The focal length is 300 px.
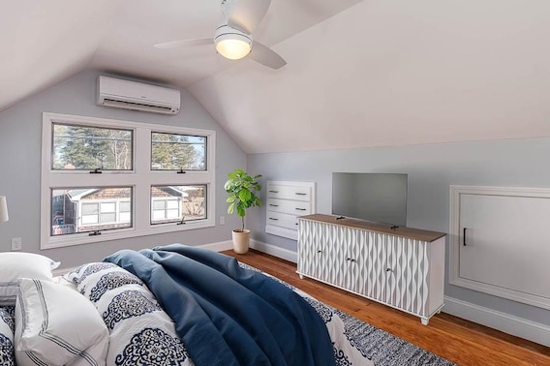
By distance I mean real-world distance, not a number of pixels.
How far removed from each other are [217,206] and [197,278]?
327 centimetres

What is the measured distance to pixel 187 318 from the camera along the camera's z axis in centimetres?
122

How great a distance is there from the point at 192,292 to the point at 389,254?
2.08 m

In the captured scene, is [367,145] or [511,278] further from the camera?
[367,145]

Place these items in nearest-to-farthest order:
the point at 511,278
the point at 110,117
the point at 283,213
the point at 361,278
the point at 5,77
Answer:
the point at 5,77 < the point at 511,278 < the point at 361,278 < the point at 110,117 < the point at 283,213

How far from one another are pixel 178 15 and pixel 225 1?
46cm

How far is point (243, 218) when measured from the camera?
16.6 feet

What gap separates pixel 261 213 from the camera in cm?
489

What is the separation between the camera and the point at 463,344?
93.5 inches

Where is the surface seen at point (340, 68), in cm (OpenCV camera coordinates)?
(60, -105, 276)

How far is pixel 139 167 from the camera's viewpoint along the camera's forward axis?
13.0 ft

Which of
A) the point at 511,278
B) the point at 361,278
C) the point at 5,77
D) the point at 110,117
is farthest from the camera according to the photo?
the point at 110,117

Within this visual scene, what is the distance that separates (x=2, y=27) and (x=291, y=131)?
9.79ft

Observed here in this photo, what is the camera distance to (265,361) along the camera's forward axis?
108cm

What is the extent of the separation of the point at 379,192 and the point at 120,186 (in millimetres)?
3156

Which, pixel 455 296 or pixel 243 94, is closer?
pixel 455 296

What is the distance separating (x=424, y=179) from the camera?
3071 millimetres

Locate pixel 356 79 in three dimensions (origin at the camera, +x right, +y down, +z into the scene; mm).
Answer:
(752, -952, 2785)

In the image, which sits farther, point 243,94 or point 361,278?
point 243,94

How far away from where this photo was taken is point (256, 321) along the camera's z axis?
1.23 metres

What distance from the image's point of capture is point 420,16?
2.06 m

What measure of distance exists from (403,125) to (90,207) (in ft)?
12.3

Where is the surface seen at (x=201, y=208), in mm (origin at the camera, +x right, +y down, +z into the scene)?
(-1155, 401, 4745)
